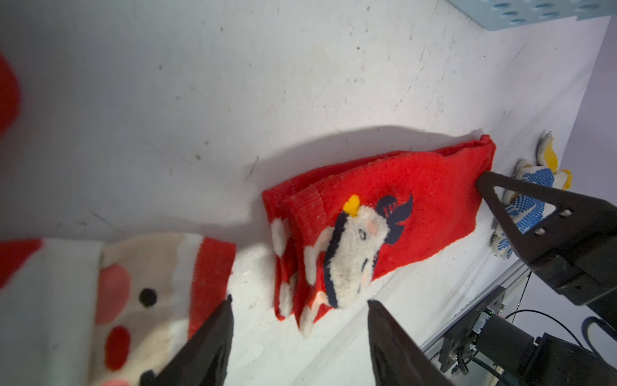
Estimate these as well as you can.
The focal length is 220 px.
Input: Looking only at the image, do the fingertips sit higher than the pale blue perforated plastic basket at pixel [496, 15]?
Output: No.
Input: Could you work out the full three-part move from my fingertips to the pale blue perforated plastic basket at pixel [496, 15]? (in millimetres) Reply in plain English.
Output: I'd say 123mm right, 119mm up and 108mm forward.
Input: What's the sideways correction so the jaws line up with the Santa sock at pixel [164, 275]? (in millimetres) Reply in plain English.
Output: For the Santa sock at pixel [164, 275]: 58mm left.
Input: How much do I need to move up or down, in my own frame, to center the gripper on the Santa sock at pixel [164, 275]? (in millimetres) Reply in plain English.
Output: Nudge it 18mm up.
